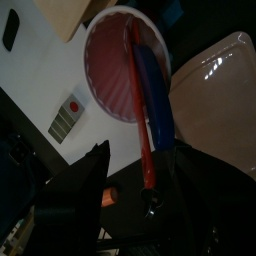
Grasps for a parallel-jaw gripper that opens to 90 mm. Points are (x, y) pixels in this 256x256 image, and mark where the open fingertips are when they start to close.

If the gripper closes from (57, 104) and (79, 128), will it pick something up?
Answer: Yes

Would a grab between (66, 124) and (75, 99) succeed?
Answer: No

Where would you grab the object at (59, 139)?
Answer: [[57, 105], [78, 129]]

